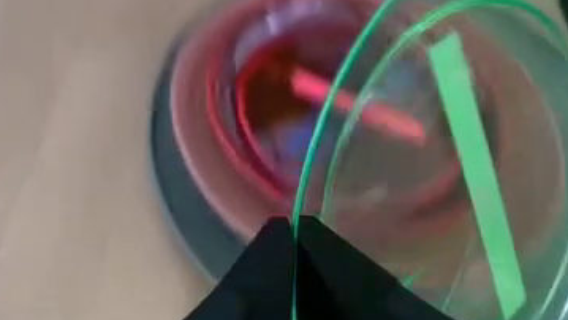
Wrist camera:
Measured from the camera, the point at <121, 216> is 10 in away.
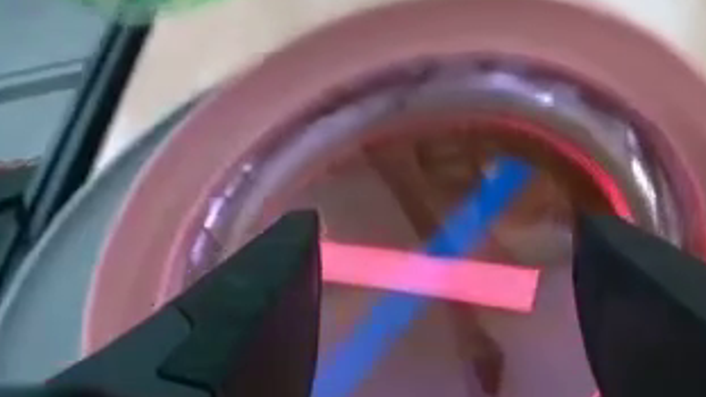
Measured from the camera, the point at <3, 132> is 77 in away.
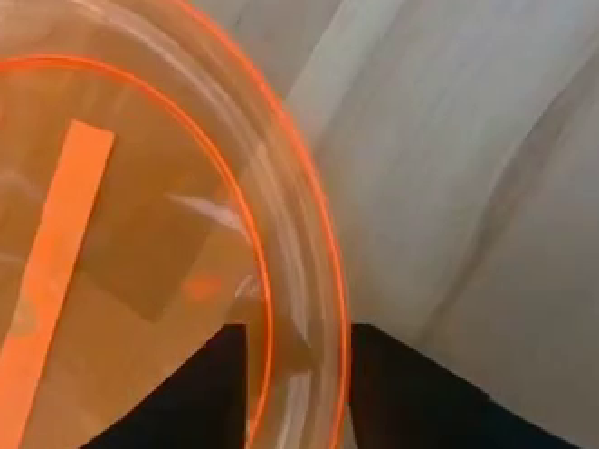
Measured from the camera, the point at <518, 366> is 4 in away.
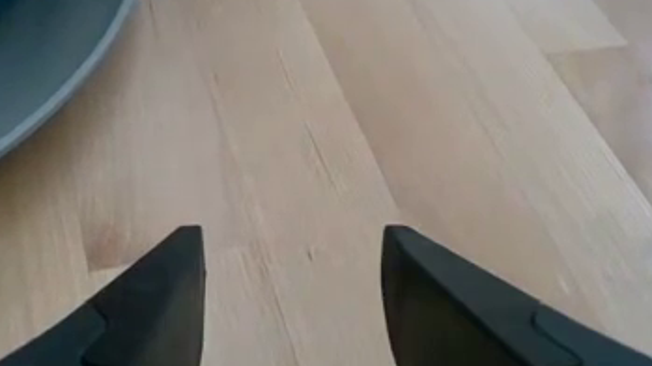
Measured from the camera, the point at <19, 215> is 6 in away.
